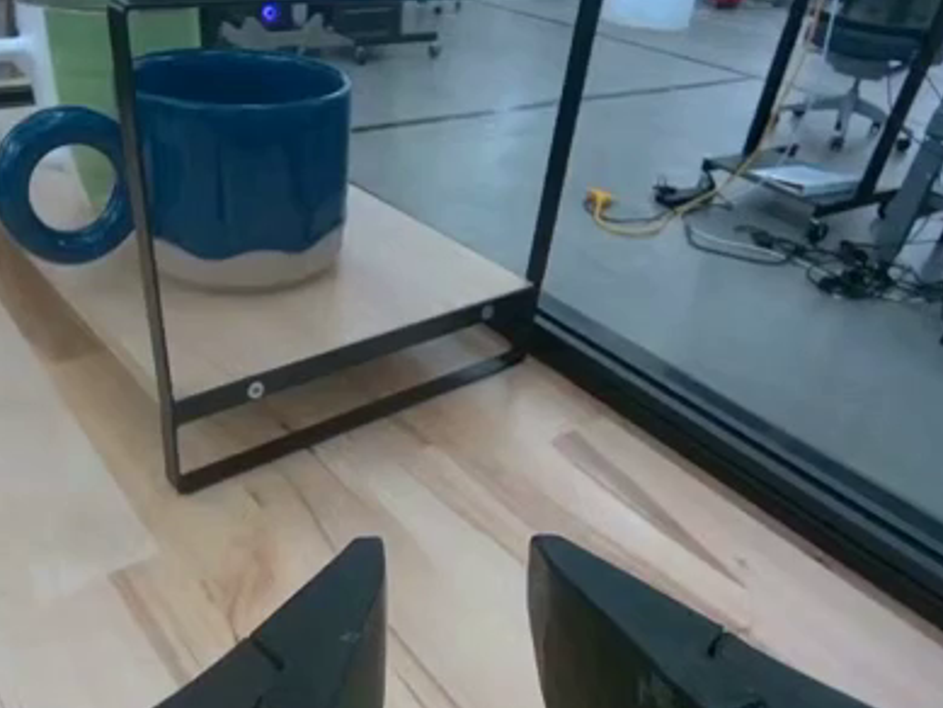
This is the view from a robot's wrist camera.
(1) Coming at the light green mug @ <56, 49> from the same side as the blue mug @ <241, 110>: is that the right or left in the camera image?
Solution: Right.
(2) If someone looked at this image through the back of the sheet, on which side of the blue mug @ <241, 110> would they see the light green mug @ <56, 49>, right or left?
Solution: Right.
